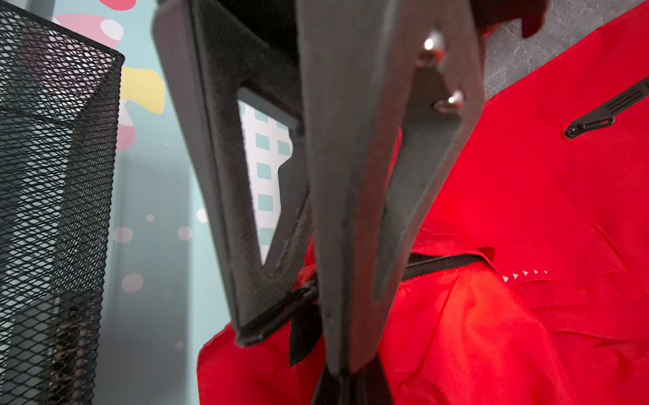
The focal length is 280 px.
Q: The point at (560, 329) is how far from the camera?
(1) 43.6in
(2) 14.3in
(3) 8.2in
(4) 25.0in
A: 3
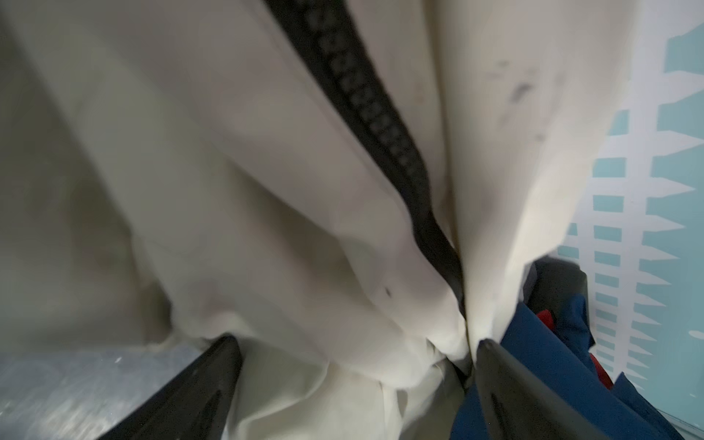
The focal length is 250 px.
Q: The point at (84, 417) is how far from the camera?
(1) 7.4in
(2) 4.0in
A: 2
